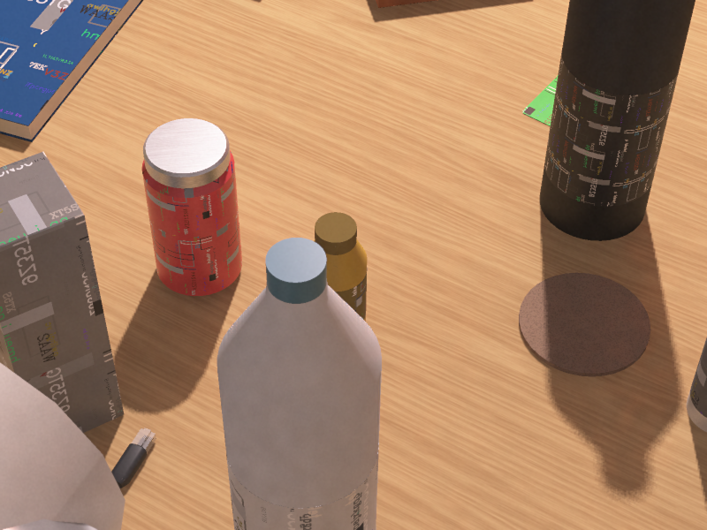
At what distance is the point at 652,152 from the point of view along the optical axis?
1051 mm

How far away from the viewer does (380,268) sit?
108.4 centimetres

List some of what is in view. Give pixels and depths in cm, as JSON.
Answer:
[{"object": "bottle", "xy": [300, 402], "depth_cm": 69.3}, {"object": "jar", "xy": [193, 206], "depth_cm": 98.3}]

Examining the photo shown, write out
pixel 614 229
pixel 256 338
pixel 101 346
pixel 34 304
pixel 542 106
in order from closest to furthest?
pixel 256 338, pixel 34 304, pixel 101 346, pixel 614 229, pixel 542 106

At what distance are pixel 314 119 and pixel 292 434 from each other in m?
0.544

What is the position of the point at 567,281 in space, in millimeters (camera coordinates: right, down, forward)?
(168, 13, 1071)

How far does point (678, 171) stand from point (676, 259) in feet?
0.337

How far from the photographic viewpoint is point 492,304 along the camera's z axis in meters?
1.060

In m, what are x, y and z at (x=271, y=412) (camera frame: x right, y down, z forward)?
(-0.042, 0.075, 0.697)

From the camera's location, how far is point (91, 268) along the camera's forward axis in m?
0.867

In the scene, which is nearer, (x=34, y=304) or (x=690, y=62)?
(x=34, y=304)

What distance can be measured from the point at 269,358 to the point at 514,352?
0.378m

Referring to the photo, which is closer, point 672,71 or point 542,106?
point 672,71

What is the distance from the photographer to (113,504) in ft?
1.490

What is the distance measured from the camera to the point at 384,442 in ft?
3.188

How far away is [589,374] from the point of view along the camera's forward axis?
101.2cm

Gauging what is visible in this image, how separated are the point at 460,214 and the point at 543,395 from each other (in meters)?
0.192

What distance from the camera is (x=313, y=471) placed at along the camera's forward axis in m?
0.729
